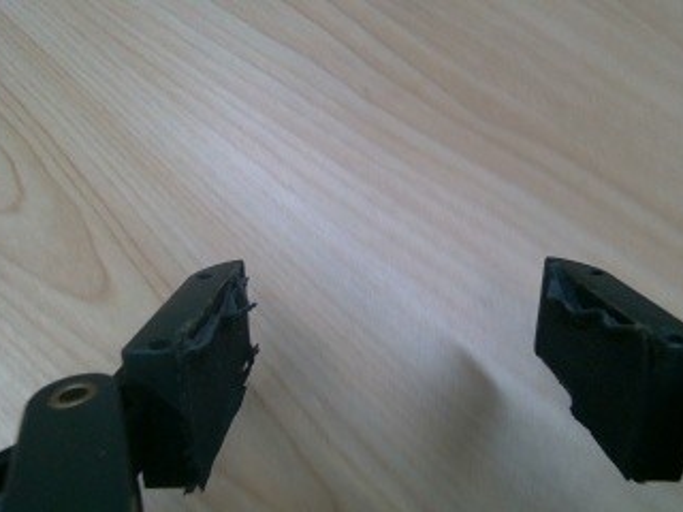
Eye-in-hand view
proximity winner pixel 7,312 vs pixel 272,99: pixel 7,312
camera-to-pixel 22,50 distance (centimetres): 15.3
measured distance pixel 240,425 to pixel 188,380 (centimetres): 4.7
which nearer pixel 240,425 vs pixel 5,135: pixel 240,425
